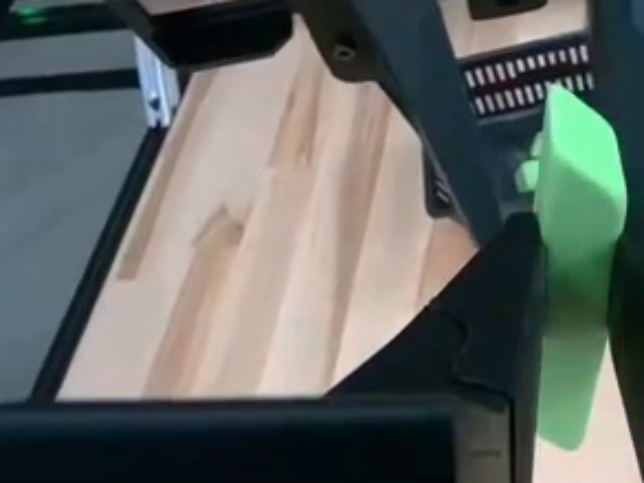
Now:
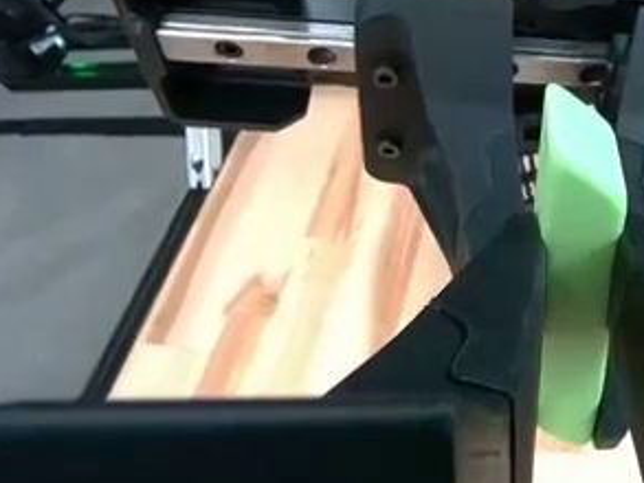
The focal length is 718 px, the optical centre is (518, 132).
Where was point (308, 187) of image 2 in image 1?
[268, 117]
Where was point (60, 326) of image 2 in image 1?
[54, 280]
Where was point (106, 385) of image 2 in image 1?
[81, 321]
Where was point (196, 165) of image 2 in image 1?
[153, 103]
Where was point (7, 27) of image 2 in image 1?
out of view
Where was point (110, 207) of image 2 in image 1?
[92, 162]
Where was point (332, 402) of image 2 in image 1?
on the gripper
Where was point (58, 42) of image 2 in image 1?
out of view
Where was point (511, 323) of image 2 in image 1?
on the gripper
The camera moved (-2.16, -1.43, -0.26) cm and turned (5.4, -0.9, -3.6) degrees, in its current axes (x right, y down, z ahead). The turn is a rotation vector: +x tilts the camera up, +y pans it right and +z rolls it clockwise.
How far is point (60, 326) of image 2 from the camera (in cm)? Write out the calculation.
Match in image 1: (54, 280)
Lens distortion: too large to triangulate
Estimated depth ≈ 153.7 cm
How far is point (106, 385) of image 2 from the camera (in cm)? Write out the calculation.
Match in image 1: (81, 321)
Lens distortion: small
Corrected for the turn = (81, 321) rotated by (-5.4, 0.9, 3.6) degrees = (71, 365)
Shift in x = 71 - 106 = -35 px
Pixels from centre = 71 - 518 = -447 px
Depth = (focal length × move right - pixels from centre × move ahead) / shift = (718 × (-2.16) - (-447) × (-0.26)) / (-35) = (-1550.88 - 116.22) / (-35) = -1667.1 / (-35) = 47.6 cm
